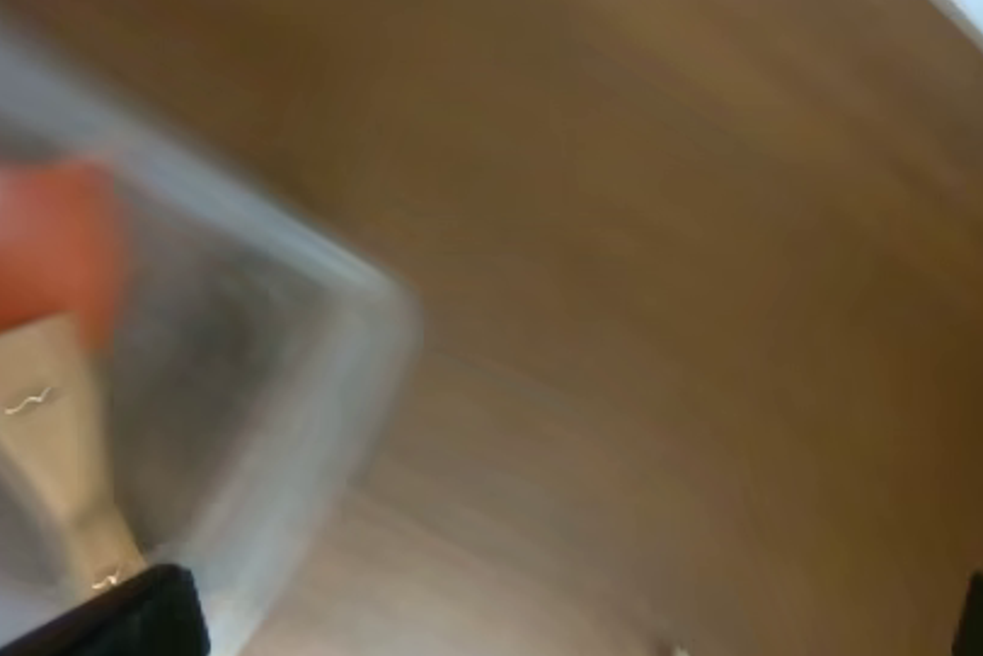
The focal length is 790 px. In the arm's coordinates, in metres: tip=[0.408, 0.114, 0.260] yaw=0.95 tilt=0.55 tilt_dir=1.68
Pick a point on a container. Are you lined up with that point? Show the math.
Container: at (253, 369)
Spot straight below the gripper: (314, 357)
Error right in the image ≈ -0.025 m
Error up in the image ≈ -0.004 m
Image right, in the arm's axes = (cos(yaw), sin(yaw)) = (cos(0.95), sin(0.95)) = (0.582, 0.813)
Image up, in the arm's axes = (-sin(yaw), cos(yaw)) = (-0.813, 0.582)
Move = error right × image right + error up × image up = -0.025 × (0.582, 0.813) + (-0.004) × (-0.813, 0.582) = (-0.011, -0.023) m
Target = tip + move = (0.408, 0.114) + (-0.011, -0.023) = (0.397, 0.091) m
Length of the move = √((-0.011)² + (-0.023)²) = 0.025 m
Lined up (within 0.02 m)? 0.025 ≥ 0.02, so no
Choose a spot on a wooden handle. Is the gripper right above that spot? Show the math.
Wooden handle: at (32, 403)
Spot straight below the gripper: (314, 357)
Error right in the image ≈ -0.101 m
Error up in the image ≈ -0.010 m
Image right, in the arm's axes = (cos(yaw), sin(yaw)) = (cos(0.95), sin(0.95)) = (0.582, 0.813)
Image up, in the arm's axes = (-sin(yaw), cos(yaw)) = (-0.813, 0.582)
Move = error right × image right + error up × image up = -0.101 × (0.582, 0.813) + (-0.010) × (-0.813, 0.582) = (-0.051, -0.088) m
Target = tip + move = (0.408, 0.114) + (-0.051, -0.088) = (0.357, 0.026) m
Length of the move = √((-0.051)² + (-0.088)²) = 0.102 m
Lined up (within 0.02 m)? 0.102 ≥ 0.02, so no
